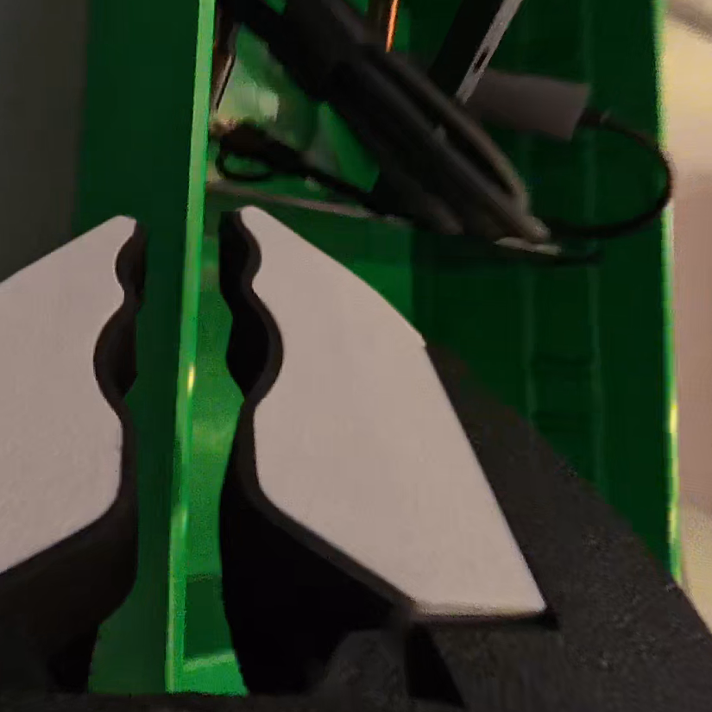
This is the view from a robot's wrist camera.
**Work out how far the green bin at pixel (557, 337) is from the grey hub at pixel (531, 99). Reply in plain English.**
Around 9.5 cm, point to point.

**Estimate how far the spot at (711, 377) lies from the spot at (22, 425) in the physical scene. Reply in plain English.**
Looks like 56.2 cm.

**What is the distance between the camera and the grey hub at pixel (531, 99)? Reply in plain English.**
Close to 27.1 cm.

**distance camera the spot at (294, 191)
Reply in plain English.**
The camera is 28.2 cm from the spot at (294, 191).

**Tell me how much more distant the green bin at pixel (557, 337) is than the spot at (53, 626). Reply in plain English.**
Just about 23.9 cm.

